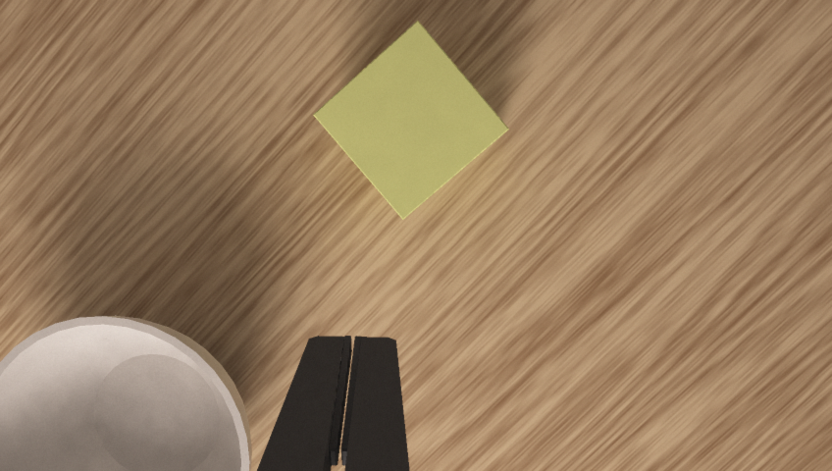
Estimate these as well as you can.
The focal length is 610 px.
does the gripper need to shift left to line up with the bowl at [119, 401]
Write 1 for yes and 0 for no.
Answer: 1
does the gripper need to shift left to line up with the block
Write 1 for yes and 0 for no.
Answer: 0
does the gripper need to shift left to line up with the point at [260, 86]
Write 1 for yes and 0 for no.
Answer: 1
